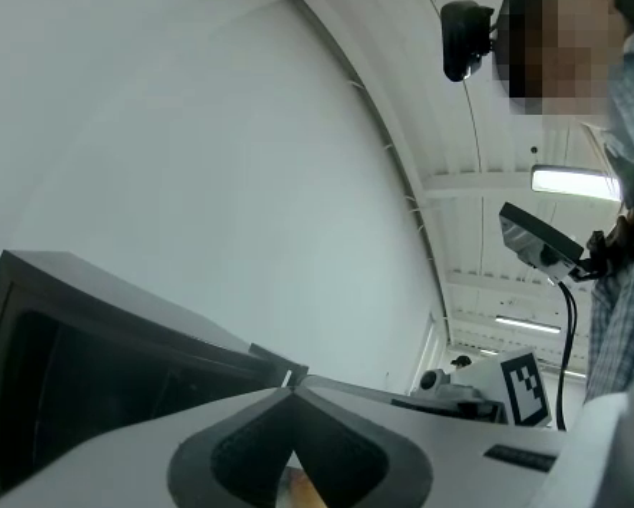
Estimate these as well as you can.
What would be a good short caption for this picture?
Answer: Gripper's view of a white workspace
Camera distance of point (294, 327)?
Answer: 89.1 cm
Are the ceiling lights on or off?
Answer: The ceiling lights are on.
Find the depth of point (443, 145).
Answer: 176.3 cm
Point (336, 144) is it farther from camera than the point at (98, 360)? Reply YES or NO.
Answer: YES
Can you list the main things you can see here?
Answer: Gripper, dark boxy appliance, white wall, ceiling lights, black-and-white marker, cables, person in a plaid shirt
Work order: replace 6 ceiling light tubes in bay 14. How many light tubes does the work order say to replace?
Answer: The work order says to replace 6 light tubes.
